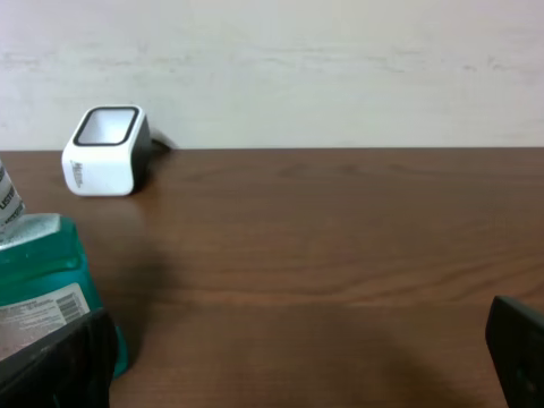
**Do you think pixel (358, 111) or pixel (507, 217) is closer to the camera? Use a full sentence.**
Of pixel (507, 217) and pixel (358, 111), the one nearer the lens is pixel (507, 217).

**Do you think pixel (483, 173) or pixel (430, 248) is closer to the camera? Use a full sentence.**
Of pixel (430, 248) and pixel (483, 173), the one nearer the lens is pixel (430, 248).

**Do you think pixel (223, 169) or pixel (110, 156) is closer to the camera? Use a full sentence.**
Of pixel (110, 156) and pixel (223, 169), the one nearer the lens is pixel (110, 156).

**Estimate depth: pixel (372, 289). [cm] Use a full sentence.**
Seen from the camera, pixel (372, 289) lies at a depth of 33.9 cm.

**What's the as-the-crow-flies distance from pixel (110, 156) to pixel (430, 248) in cm? Use a full sentence.**
The distance from pixel (110, 156) to pixel (430, 248) is 39.2 cm.

**I need the actual distance from pixel (372, 289) to pixel (358, 111), not the on-screen one. [cm] Use a full sentence.**
Measured in 3D, the distance from pixel (372, 289) to pixel (358, 111) is 32.7 cm.

**Tell me the distance between pixel (483, 173) and pixel (507, 217). [cm] Use a full sentence.**
Measured in 3D, the distance from pixel (483, 173) to pixel (507, 217) is 11.6 cm.

